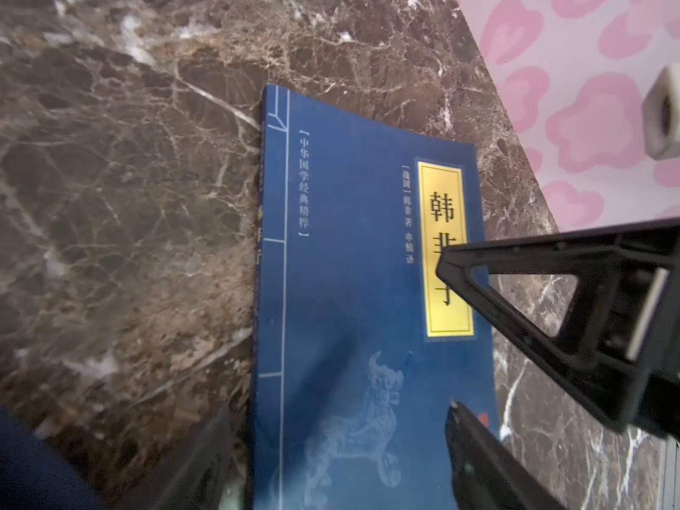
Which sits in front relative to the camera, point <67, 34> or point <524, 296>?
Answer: point <67, 34>
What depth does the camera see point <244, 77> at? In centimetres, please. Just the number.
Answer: 13.5
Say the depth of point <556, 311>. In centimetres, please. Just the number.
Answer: 26.2
